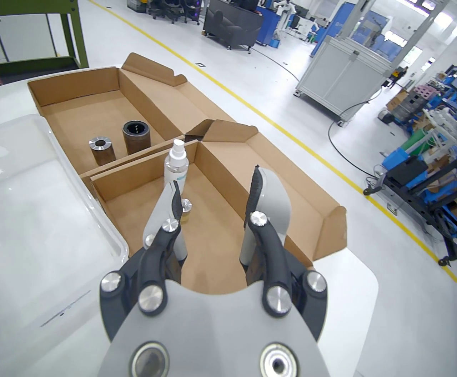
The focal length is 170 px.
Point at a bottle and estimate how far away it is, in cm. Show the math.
Pixel: (176, 162)
Edge pixels: (164, 163), (187, 168)
Apparent size = √((187 - 164)² + (168 - 163)²) = 24 px
Physical size ≈ 4.0 cm
Distance from the camera = focal length · physical size / apparent size = 170 · 4.0 / 24 = 28.3 cm
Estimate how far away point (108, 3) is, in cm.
306.0
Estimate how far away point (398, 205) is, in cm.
160.6
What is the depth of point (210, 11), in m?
2.903
